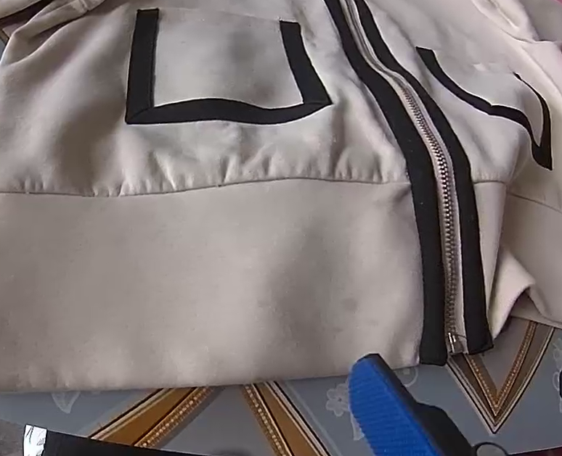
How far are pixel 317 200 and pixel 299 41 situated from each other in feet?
0.514

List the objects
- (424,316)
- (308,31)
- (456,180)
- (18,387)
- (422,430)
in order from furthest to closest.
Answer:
(308,31) > (456,180) > (424,316) > (18,387) > (422,430)

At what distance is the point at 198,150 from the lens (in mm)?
208

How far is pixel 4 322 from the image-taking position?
149 millimetres

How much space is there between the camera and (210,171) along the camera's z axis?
0.654ft

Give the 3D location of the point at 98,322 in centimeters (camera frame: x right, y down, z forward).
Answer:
(-7.1, 3.8, 16.2)

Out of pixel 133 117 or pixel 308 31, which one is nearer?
pixel 133 117

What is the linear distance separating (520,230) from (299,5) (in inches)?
9.37

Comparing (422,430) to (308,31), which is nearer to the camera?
(422,430)

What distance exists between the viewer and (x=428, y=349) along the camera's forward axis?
19.3 cm

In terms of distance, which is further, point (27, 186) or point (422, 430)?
point (27, 186)

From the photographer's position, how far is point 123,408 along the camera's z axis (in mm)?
162

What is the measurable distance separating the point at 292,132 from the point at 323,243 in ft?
0.199

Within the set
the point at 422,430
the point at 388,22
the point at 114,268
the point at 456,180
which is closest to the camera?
the point at 422,430

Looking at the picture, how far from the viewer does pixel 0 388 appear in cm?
14.2

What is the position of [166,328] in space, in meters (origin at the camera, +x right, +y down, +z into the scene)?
(-0.044, 0.040, 0.167)

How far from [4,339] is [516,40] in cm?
49.6

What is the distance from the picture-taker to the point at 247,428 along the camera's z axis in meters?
0.170

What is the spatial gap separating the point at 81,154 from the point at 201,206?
0.066 meters

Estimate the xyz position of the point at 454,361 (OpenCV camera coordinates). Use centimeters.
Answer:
(8.9, 6.3, 20.3)

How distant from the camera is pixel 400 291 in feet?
0.639

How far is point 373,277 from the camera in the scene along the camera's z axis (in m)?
0.194
